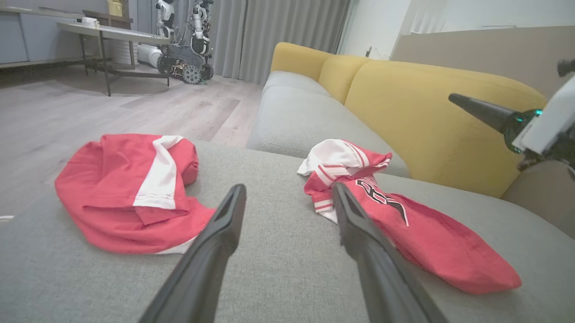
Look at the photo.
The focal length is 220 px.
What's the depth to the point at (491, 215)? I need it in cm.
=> about 46.2 cm
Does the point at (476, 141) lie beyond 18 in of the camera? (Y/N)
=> Y
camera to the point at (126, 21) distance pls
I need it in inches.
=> about 91.5 in
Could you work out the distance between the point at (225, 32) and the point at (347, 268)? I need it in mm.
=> about 3807 mm
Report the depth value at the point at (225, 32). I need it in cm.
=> about 321.3 cm
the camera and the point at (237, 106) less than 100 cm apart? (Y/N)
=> N
